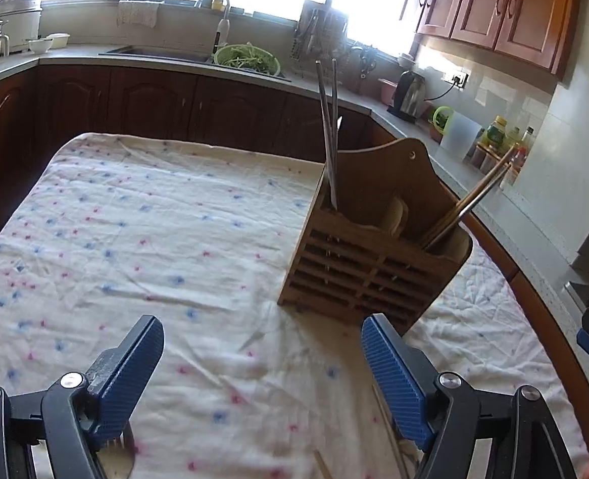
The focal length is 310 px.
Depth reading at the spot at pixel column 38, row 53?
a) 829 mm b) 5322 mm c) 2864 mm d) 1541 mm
a
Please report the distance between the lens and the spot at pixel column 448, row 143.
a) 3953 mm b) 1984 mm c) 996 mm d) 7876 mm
c
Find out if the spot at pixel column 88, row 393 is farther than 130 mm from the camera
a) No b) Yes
a
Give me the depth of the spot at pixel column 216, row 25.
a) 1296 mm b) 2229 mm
a
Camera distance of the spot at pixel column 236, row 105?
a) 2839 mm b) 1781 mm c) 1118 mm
c
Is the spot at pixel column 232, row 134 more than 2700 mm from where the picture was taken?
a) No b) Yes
a
